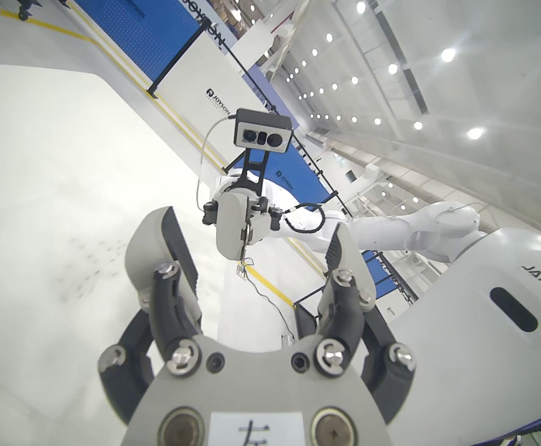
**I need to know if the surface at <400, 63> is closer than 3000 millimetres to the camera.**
Nope.

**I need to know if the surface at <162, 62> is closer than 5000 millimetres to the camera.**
Yep.

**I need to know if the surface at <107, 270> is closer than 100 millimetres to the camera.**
Nope.

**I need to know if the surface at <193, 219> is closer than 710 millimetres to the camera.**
Yep.

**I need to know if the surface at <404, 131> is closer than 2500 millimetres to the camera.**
Nope.

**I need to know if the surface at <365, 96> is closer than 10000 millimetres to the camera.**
Yep.

